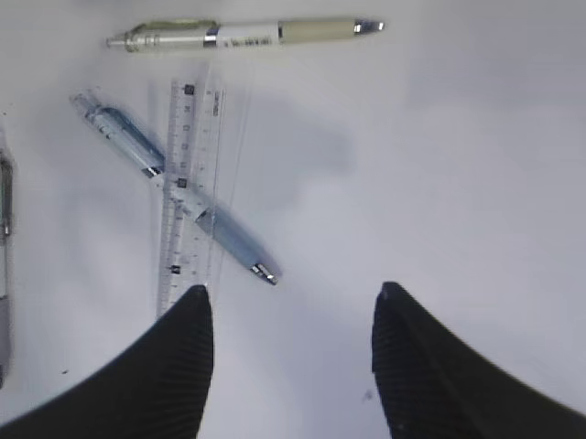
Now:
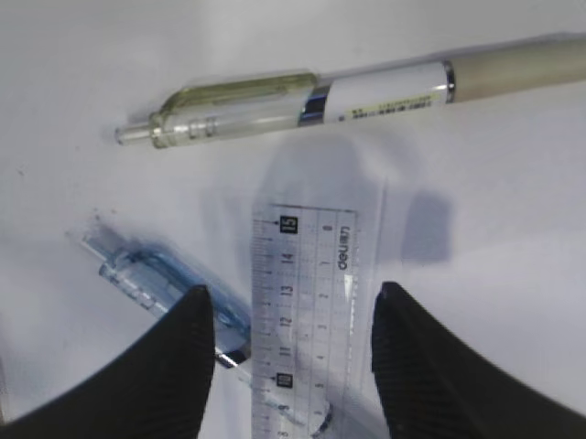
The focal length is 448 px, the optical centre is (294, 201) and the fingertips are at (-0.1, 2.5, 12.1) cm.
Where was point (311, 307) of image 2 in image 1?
[198, 137]
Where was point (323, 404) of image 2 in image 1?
[202, 199]
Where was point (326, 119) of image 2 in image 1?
[217, 44]
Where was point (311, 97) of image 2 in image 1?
[209, 28]
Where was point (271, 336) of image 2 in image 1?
[176, 155]
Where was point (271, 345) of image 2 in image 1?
[176, 161]
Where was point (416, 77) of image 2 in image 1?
[262, 26]
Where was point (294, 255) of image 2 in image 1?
[191, 107]
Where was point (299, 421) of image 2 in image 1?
[189, 210]
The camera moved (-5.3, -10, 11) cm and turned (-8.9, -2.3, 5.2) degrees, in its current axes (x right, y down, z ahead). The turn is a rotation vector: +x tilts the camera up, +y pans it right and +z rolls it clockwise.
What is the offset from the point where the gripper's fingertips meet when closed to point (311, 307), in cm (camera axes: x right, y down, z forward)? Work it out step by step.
Match in image 1: (198, 137)
Lens distortion: small
Corrected for the turn = (198, 137) rotated by (8.9, 2.3, -5.2) degrees = (205, 73)
Parallax in y = 73 - 307 = -234 px
Pixels from centre = 73 - 201 = -128 px
Depth = (focal length × move down - pixels from centre × move ahead) / parallax = (448 × (-10) - (-128) × 11) / (-234) = (-4480 - (-1408)) / (-234) = -3072 / (-234) = 13.1 cm
Right of the camera = (x - centre x) × depth / focal length = (311 - 294) × 13.1 / 448 = 0.5 cm
Down from the camera = (y - centre y) × depth / focal length = (307 - 201) × 13.1 / 448 = 3.1 cm
Offset = (right, down, depth) - fingertips = (0.5, 3.1, 13.1) - (-0.1, 2.5, 12.1) = (0.6, 0.6, 1.0) cm
Would the fingertips close on that exact spot? maybe
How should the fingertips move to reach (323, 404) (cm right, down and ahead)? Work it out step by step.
Match in image 1: (202, 199)
Lens distortion: small
Corrected for the turn = (202, 199) rotated by (8.9, 2.3, -5.2) degrees = (217, 137)
Parallax in y = 137 - 404 = -267 px
Pixels from centre = 137 - 201 = -64 px
Depth = (focal length × move down - pixels from centre × move ahead) / parallax = (448 × (-10) - (-64) × 11) / (-267) = (-4480 - (-704)) / (-267) = -3776 / (-267) = 14.1 cm
Right of the camera = (x - centre x) × depth / focal length = (323 - 294) × 14.1 / 448 = 0.9 cm
Down from the camera = (y - centre y) × depth / focal length = (404 - 201) × 14.1 / 448 = 6.4 cm
Offset = (right, down, depth) - fingertips = (0.9, 6.4, 14.1) - (-0.1, 2.5, 12.1) = (1.0, 3.9, 2.0) cm
Would the fingertips close on that exact spot? no
